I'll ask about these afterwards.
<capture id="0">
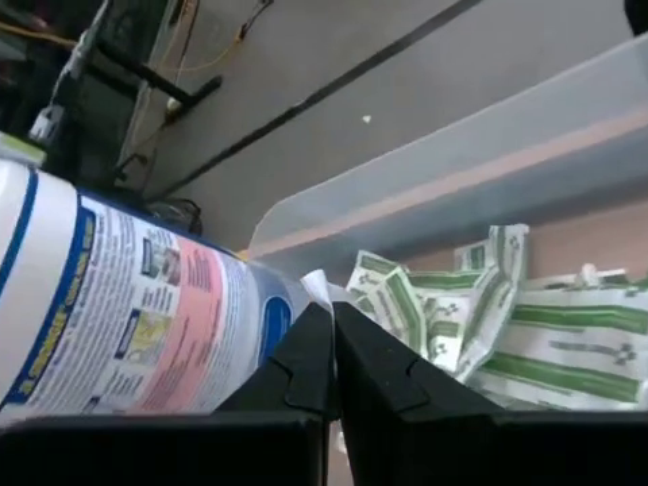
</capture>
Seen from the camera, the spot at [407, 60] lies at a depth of 1.65 metres.
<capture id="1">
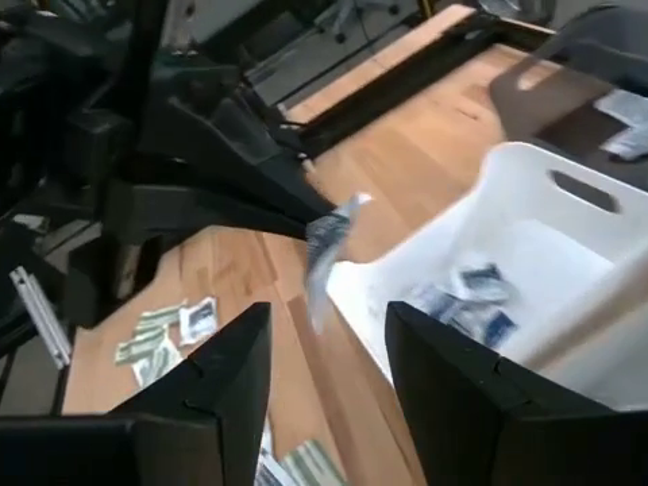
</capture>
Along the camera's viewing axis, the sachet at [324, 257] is 0.16 metres out.
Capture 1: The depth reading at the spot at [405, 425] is 0.33 metres.
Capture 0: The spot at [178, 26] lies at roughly 3.93 metres from the camera.
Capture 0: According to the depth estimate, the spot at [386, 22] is 1.83 metres from the camera.
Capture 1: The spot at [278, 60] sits 3.47 metres from the camera.
